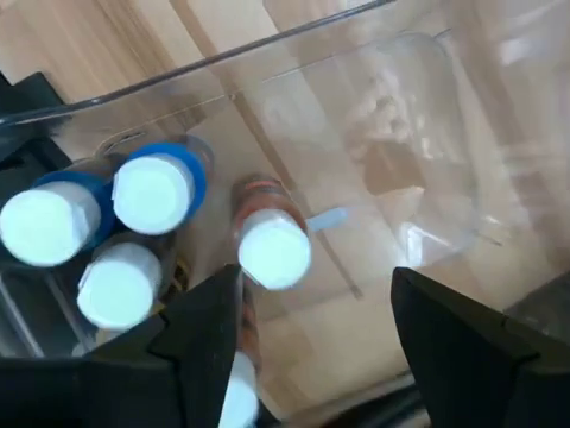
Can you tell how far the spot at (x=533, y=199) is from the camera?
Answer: Measured from the camera, the spot at (x=533, y=199) is 10.6 in away.
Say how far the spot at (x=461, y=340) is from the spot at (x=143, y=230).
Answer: Between the spot at (x=461, y=340) and the spot at (x=143, y=230), the distance is 4.1 in.
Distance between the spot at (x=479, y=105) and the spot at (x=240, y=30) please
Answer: The segment joining the spot at (x=479, y=105) and the spot at (x=240, y=30) has a length of 6.1 in.
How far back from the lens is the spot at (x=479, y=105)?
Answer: In camera coordinates, the spot at (x=479, y=105) has a depth of 9.7 in.
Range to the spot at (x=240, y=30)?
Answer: Looking through the camera, the spot at (x=240, y=30) is about 8.6 in away.
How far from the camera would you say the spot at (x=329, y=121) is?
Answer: The estimated depth of the spot at (x=329, y=121) from the camera is 9.3 in.
